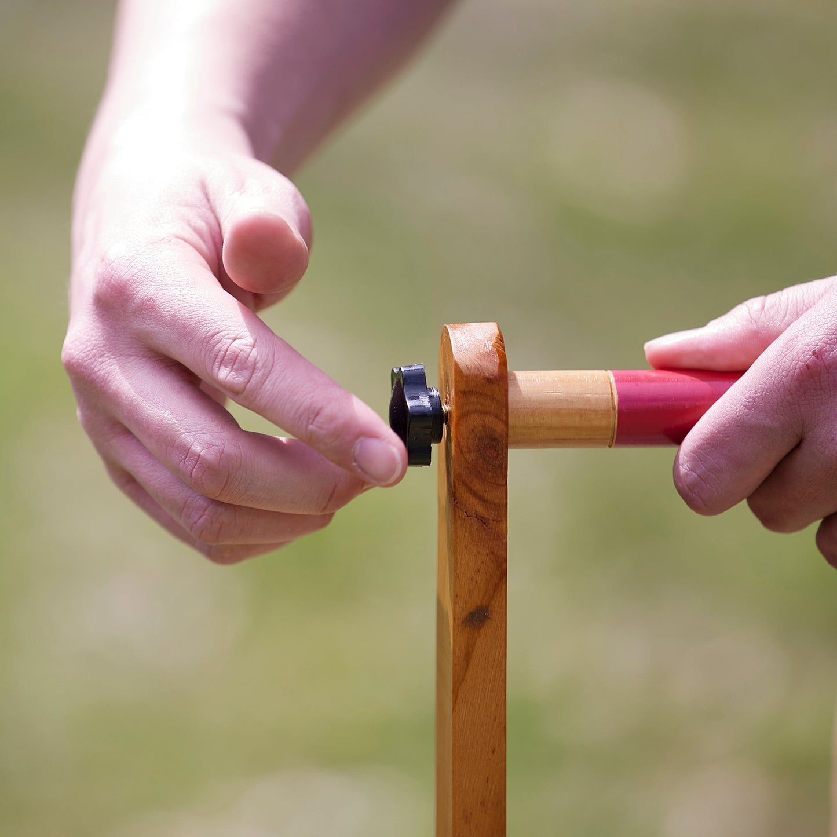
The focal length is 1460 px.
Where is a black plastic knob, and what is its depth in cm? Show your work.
Location: (415, 413)
Opposite edges: (408, 366), (424, 464)
Apparent span = sqrt((424 - 408)**2 + (464 - 366)**2) = 99 px
Real span ~ 3.0 cm
Distance = focal length * real span / apparent span = 1460 * 3.0 / 99 = 44.2 cm
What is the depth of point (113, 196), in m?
0.511
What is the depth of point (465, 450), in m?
0.428
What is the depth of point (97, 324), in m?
0.481
